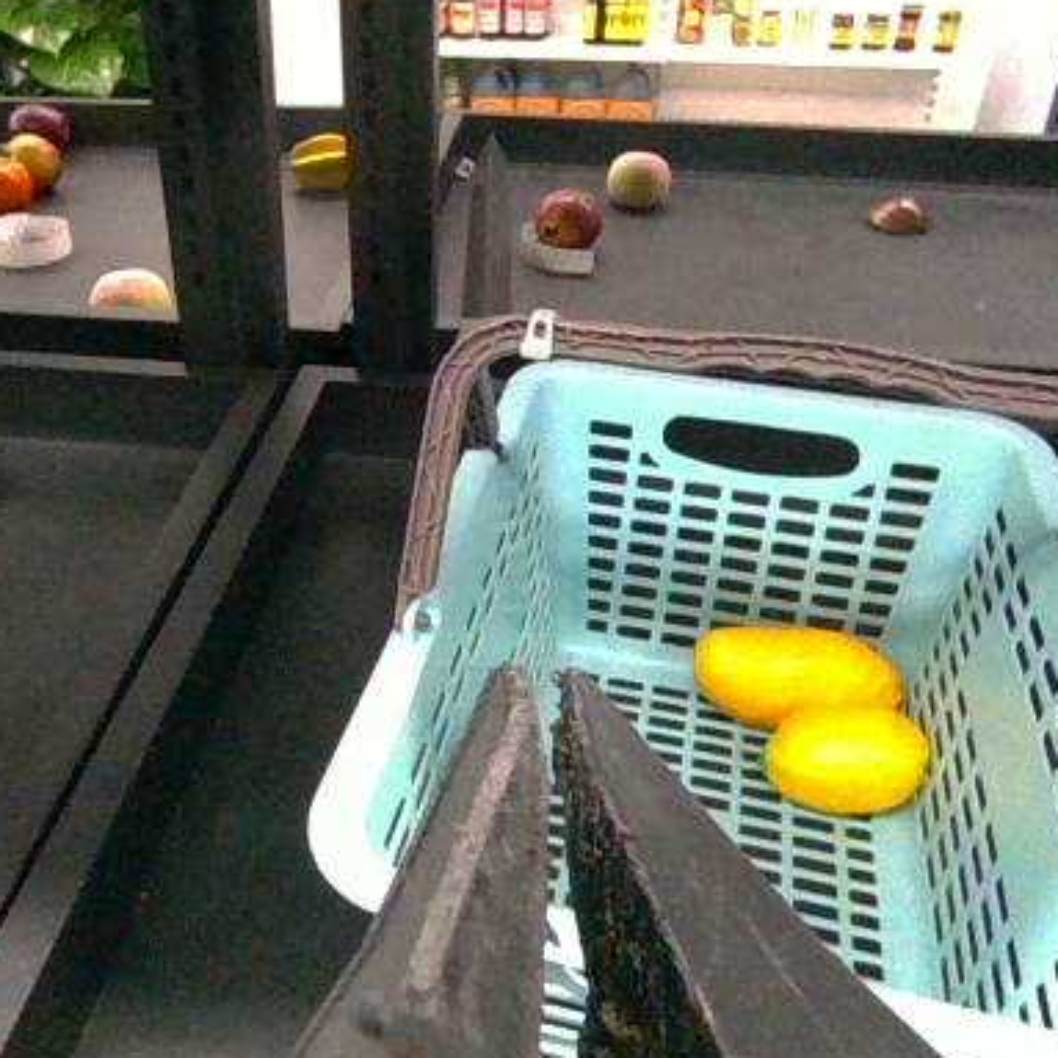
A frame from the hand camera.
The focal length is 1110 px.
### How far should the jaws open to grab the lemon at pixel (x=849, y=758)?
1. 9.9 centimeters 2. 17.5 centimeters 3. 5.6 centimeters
3. 5.6 centimeters

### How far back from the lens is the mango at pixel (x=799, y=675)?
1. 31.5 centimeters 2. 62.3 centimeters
2. 62.3 centimeters

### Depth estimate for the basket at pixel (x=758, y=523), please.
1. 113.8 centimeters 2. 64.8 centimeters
2. 64.8 centimeters

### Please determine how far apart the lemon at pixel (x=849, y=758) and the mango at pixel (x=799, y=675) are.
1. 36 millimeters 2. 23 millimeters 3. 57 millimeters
3. 57 millimeters

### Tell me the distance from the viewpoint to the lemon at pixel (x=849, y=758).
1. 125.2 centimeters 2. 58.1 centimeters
2. 58.1 centimeters

